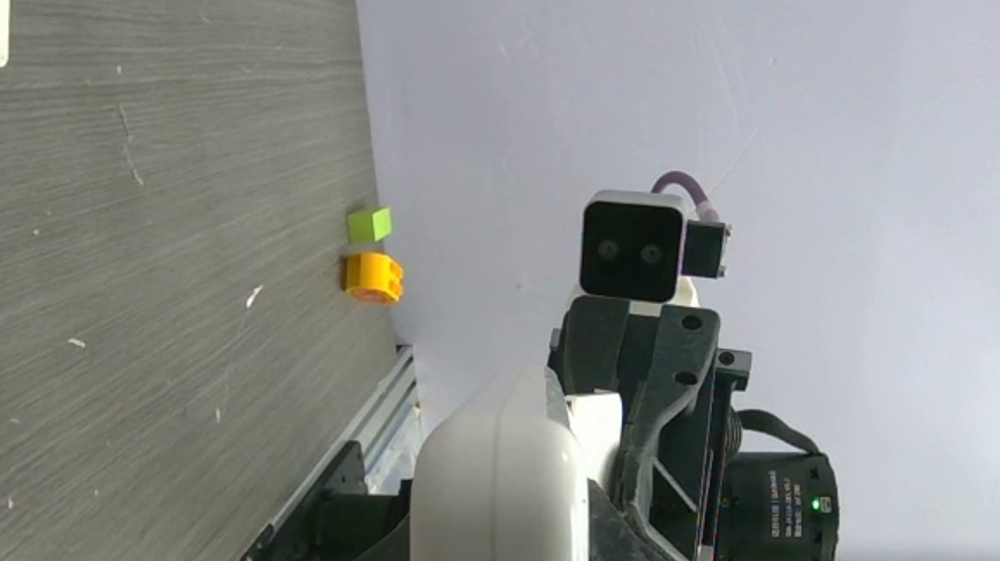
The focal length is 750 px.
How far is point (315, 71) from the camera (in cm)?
59.2
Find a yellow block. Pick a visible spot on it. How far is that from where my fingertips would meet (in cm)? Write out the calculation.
Where the fingertips would meet: pixel (509, 482), depth ≈ 14.9 cm
Yellow block: pixel (375, 275), depth ≈ 65.3 cm
Forward = object depth − fingertip depth = 65.3 − 14.9 = 50.4 cm
Right of the fingertips ≈ -12.8 cm
Down from the fingertips ≈ -11.9 cm
Straight-line distance = √(forward² + right² + down²) = √(50.4² + (-12.8)² + (-11.9)²) = 53.3 cm
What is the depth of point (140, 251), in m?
0.380
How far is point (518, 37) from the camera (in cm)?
69.8
